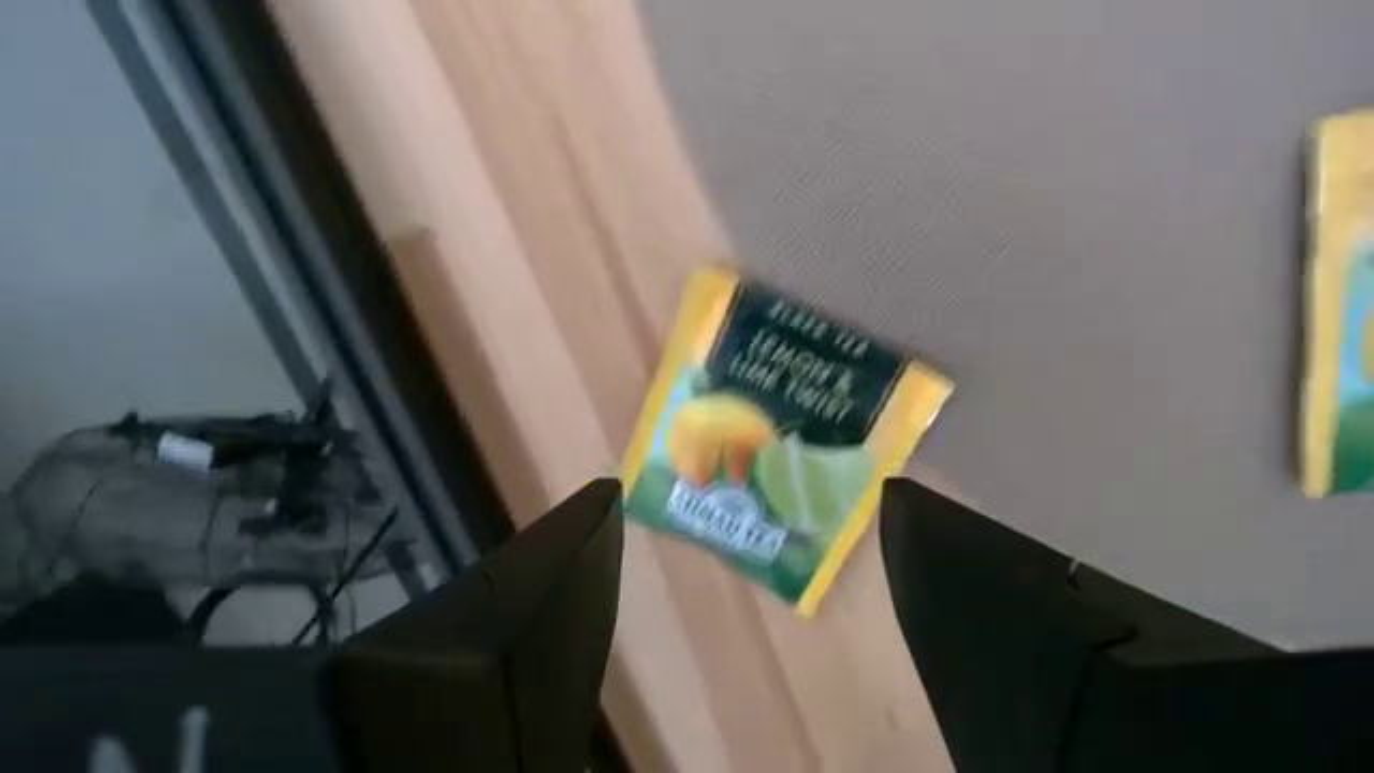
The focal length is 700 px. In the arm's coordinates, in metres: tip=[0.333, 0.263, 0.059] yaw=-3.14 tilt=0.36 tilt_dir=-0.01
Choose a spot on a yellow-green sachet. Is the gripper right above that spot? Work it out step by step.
Yellow-green sachet: pixel (784, 439)
Spot straight below the gripper: (832, 386)
Gap right in the picture ≈ -0.011 m
Gap up in the picture ≈ -0.016 m
Picture right, in the arm's axes = (cos(yaw), sin(yaw)) = (cos(-3.14), sin(-3.14)) = (-1.000, -0.002)
Picture up, in the arm's axes = (-sin(yaw), cos(yaw)) = (0.002, -1.000)
Move = gap right × picture right + gap up × picture up = -0.011 × (-1.000, -0.002) + (-0.016) × (0.002, -1.000) = (0.011, 0.016) m
Target = tip + move = (0.333, 0.263) + (0.011, 0.016) = (0.344, 0.279) m
Distance to move = √(0.011² + 0.016²) = 0.019 m
Lined up (within 0.02 m)? 0.019 < 0.02, so yes
